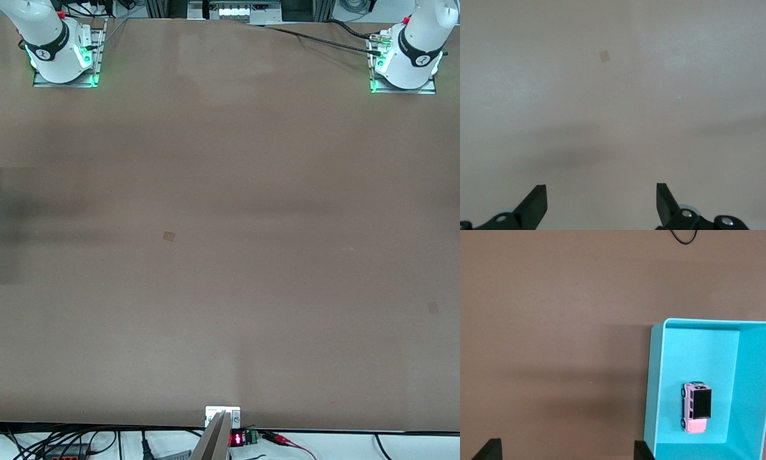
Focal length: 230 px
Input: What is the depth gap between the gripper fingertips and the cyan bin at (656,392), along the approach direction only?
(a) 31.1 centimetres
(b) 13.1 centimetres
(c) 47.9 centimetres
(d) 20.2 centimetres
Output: (a)
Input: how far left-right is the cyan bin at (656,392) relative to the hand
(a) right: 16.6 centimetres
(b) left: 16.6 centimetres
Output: (a)
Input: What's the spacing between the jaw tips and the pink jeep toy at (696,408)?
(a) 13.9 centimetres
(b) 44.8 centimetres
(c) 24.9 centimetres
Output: (b)
